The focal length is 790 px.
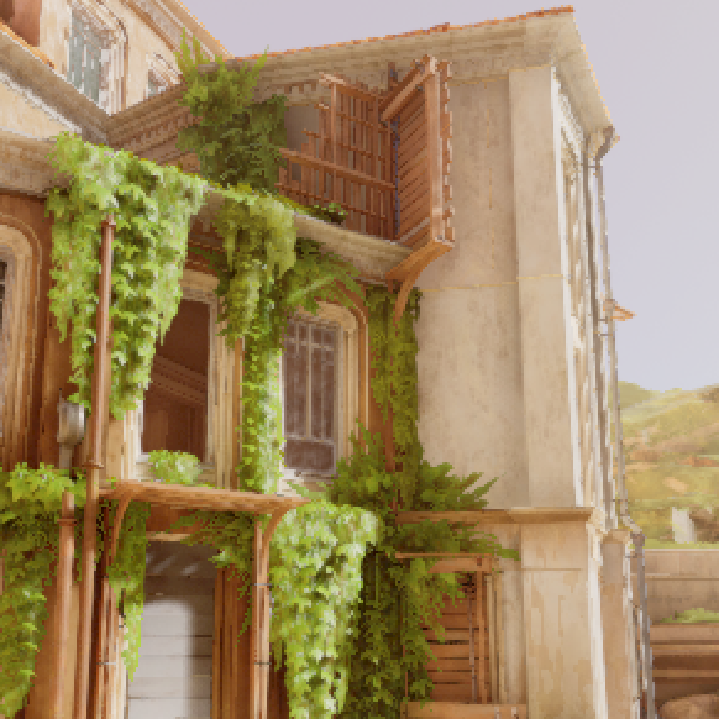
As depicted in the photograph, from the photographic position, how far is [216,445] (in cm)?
1161

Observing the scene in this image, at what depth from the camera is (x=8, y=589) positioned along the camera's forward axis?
9.06 metres

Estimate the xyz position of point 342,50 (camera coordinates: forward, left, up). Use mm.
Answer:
(15075, 363, 5267)

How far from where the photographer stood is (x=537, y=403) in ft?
41.9

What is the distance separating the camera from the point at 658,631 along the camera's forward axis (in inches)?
614

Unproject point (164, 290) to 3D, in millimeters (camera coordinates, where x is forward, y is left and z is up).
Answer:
(11285, 2763, 903)

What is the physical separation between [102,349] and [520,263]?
6.99 m

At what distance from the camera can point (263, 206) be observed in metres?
12.2

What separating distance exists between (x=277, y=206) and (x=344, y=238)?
1371 mm

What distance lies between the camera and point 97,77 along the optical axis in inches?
708

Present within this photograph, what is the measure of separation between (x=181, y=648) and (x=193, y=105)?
994 centimetres

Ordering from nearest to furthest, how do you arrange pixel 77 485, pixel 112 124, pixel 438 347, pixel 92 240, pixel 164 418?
pixel 77 485 < pixel 92 240 < pixel 438 347 < pixel 112 124 < pixel 164 418

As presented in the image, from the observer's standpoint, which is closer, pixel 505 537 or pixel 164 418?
pixel 505 537

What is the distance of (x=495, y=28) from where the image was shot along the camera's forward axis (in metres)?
14.7

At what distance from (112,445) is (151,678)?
10.5 ft

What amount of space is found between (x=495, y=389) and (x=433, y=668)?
181 inches

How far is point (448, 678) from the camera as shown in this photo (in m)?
11.6

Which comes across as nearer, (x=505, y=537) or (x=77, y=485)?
(x=77, y=485)

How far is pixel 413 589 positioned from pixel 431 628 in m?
0.79

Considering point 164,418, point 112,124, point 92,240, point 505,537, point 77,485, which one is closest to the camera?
point 77,485

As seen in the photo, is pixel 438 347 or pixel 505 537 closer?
pixel 505 537

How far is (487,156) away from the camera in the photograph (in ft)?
48.0

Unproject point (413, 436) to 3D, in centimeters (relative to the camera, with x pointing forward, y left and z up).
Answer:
(1288, -86, -130)
